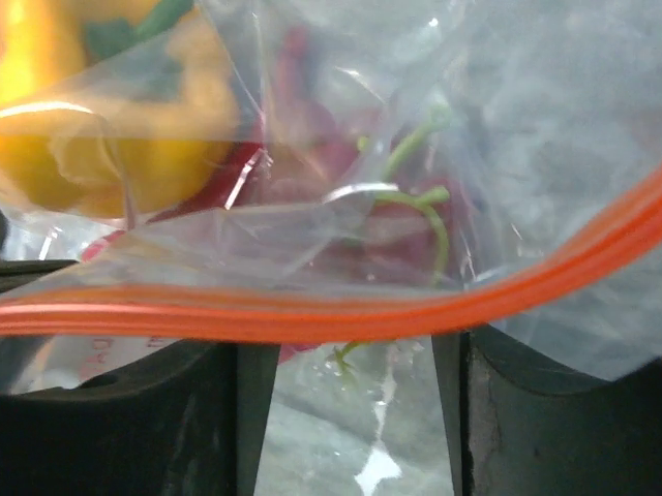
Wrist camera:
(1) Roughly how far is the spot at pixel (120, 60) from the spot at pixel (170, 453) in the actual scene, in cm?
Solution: 11.9 centimeters
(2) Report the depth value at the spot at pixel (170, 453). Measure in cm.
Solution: 7.1 centimeters
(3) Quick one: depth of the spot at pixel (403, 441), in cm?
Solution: 18.2 centimeters
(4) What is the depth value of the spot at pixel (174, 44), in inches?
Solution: 5.8 inches
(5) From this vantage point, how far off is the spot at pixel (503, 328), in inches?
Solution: 5.6 inches
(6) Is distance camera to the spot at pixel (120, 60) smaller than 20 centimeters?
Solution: Yes
